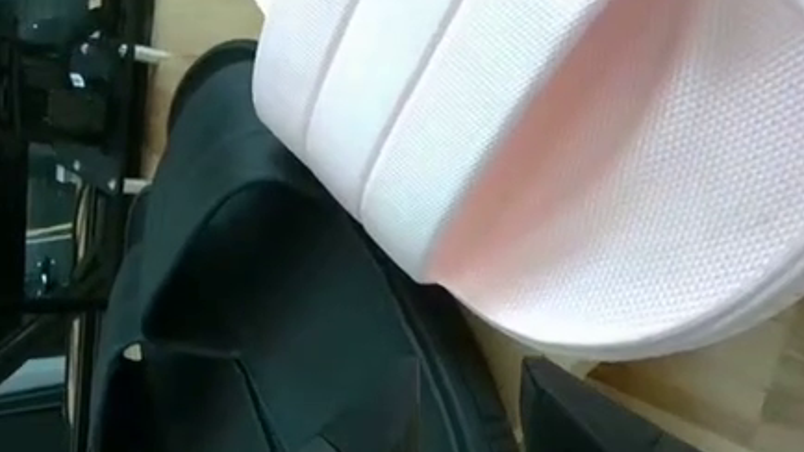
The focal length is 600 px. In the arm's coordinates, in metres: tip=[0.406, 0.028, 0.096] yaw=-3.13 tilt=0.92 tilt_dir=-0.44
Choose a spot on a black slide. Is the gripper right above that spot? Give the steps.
Black slide: pixel (295, 315)
Going straight down, the gripper lands at: (720, 340)
Offset right in the picture: about -0.107 m
Offset up in the picture: about 0.005 m
Picture right, in the arm's axes = (cos(yaw), sin(yaw)) = (cos(-3.13), sin(-3.13)) = (-1.000, -0.012)
Picture up, in the arm's axes = (-sin(yaw), cos(yaw)) = (0.012, -1.000)
Move = offset right * picture right + offset up * picture up = -0.107 * (-1.000, -0.012) + 0.005 * (0.012, -1.000) = (0.107, -0.004) m
Goal = tip + move = (0.406, 0.028) + (0.107, -0.004) = (0.513, 0.024) m
Length of the move = sqrt(0.107^2 + (-0.004)^2) = 0.107 m
Lined up (within 0.02 m)? 0.107 >= 0.02, so no
